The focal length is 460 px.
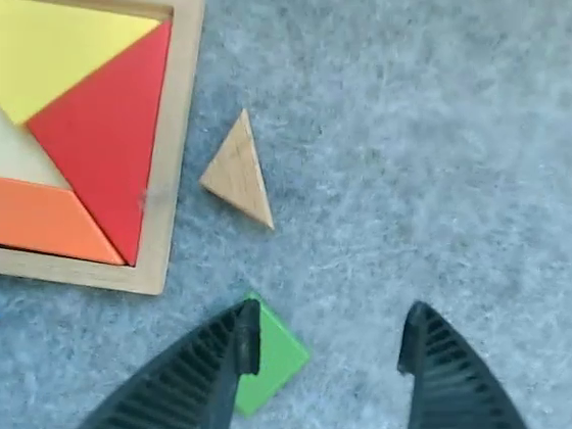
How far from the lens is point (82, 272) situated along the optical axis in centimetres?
17.6

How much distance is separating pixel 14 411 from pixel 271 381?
0.104 metres

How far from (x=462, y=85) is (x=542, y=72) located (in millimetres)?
34

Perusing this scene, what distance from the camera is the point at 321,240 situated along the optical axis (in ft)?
0.614

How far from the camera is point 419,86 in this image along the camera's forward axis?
0.190 metres

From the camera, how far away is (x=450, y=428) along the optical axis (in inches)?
3.16

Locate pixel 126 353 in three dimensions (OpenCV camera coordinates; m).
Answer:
(-0.064, 0.056, 0.185)

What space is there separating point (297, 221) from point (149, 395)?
0.109 meters

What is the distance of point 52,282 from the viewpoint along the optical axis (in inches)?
7.28

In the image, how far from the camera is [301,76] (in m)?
0.189

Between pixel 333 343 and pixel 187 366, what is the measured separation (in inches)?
3.92

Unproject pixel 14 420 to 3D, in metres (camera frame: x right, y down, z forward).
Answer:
(-0.109, 0.083, 0.183)

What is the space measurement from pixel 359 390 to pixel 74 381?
0.377 ft

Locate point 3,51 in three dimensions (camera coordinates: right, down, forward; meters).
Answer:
(-0.107, -0.062, 0.177)

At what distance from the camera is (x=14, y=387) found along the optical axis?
0.184 meters

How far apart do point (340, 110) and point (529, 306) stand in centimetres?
11.1

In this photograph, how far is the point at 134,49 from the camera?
17.9 centimetres

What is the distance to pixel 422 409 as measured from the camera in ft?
0.278
